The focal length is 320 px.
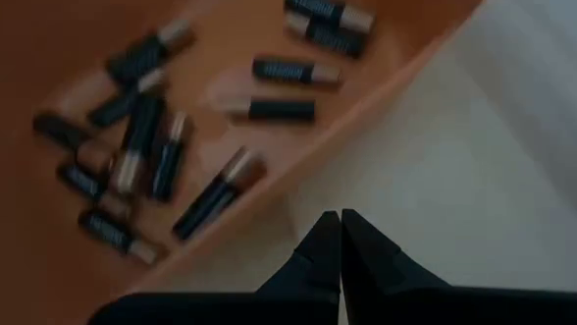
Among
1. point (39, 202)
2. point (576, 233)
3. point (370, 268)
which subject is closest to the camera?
point (370, 268)

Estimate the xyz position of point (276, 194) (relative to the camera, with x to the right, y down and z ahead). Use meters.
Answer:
(-0.005, 0.015, 0.147)

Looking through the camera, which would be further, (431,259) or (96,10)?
(96,10)

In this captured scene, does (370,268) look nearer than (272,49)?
Yes

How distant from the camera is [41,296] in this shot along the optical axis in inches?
5.18

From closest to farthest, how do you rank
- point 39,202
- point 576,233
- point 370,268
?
point 370,268 → point 576,233 → point 39,202

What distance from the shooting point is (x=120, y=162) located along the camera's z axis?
152mm

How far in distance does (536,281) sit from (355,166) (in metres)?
0.087

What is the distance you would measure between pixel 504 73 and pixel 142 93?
0.596 feet

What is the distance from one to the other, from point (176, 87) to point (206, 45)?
0.029 meters

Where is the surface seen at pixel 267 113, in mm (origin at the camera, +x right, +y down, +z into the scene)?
(-10, -23, 154)

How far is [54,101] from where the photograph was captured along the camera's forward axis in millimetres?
173

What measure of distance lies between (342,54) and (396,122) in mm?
45

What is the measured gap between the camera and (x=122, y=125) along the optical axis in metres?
0.164

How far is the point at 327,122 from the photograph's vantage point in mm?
155

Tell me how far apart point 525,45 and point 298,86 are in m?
0.118

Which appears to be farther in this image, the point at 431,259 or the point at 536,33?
the point at 536,33

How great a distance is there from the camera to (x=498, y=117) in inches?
5.86

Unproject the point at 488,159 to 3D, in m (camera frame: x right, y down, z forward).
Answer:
(0.092, -0.001, 0.143)

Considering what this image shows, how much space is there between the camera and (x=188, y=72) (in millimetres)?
171

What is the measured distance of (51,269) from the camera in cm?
13.9

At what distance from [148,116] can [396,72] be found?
12.3 cm

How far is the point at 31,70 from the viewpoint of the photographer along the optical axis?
0.518ft
